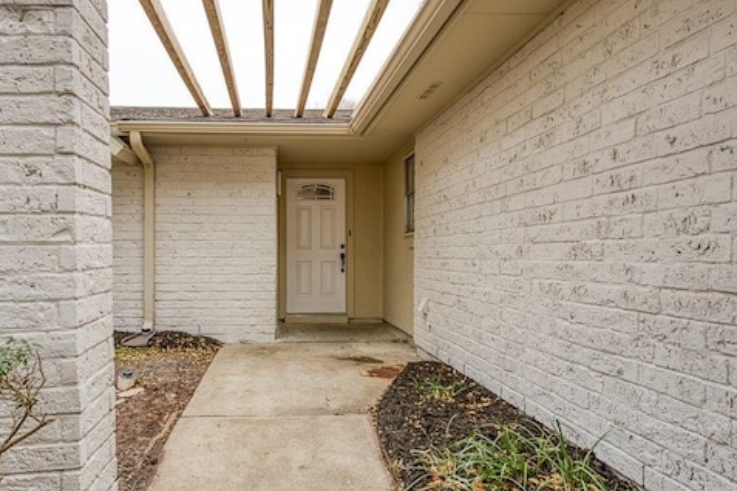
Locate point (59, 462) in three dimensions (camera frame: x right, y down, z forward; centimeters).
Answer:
(-106, 75, 149)

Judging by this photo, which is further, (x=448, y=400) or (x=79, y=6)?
(x=448, y=400)

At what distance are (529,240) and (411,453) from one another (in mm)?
1458

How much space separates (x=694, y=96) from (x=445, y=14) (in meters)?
1.32

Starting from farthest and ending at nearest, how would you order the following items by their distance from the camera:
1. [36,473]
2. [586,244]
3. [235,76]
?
[235,76] > [586,244] > [36,473]

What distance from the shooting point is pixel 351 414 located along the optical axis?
3.07 meters

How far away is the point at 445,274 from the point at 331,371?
1365mm

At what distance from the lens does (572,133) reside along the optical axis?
2.58 m

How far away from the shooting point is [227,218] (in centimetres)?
534

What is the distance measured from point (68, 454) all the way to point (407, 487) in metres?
1.43

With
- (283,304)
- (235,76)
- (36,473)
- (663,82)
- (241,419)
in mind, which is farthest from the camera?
(283,304)

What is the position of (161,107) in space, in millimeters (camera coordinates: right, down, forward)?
(-2403, -1600, 5193)

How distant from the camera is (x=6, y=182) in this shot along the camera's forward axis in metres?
1.46

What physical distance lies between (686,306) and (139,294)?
5116 millimetres

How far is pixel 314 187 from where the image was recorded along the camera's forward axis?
683 centimetres

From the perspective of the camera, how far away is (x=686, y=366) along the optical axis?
1.89m

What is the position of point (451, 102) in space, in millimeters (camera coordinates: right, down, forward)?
(710, -1242, 4144)

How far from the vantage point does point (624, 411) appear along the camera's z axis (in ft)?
7.15

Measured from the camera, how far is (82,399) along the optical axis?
152cm

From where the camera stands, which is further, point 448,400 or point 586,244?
point 448,400

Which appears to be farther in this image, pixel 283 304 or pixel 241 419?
pixel 283 304

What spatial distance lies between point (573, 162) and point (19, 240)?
2.53 metres

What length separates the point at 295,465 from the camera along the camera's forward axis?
2.36m
